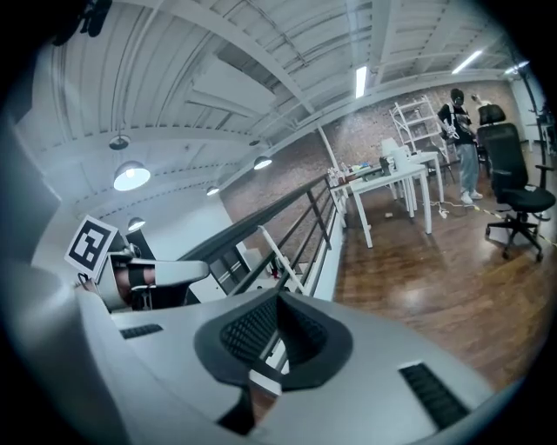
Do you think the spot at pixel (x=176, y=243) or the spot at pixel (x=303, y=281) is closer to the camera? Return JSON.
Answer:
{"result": "spot at pixel (x=303, y=281)"}
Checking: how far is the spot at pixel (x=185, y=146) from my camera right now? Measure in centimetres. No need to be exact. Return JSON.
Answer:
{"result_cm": 244}
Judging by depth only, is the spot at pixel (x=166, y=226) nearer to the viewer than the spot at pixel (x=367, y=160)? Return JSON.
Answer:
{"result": false}
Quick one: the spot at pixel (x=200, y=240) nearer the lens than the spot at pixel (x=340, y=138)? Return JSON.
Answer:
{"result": false}
